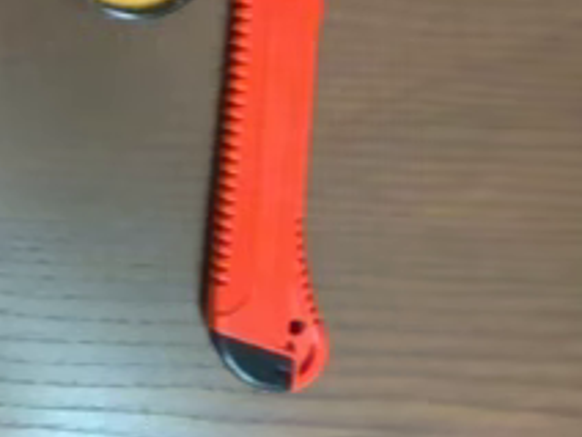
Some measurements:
Estimate the real-world distance between pixel x=163, y=4 and pixel x=490, y=191.
Options: 8 cm | 13 cm | 5 cm
Answer:
13 cm
Estimate the real-world distance between pixel x=26, y=435 and pixel x=50, y=56.
Options: 12 cm | 6 cm
Answer:
12 cm
Estimate the real-world distance between pixel x=330, y=185 and pixel x=204, y=83.
Options: 13 cm | 8 cm | 5 cm
Answer:
5 cm
closer to camera: pixel x=490, y=191 or pixel x=50, y=56?
Options: pixel x=50, y=56 | pixel x=490, y=191
Answer:
pixel x=50, y=56
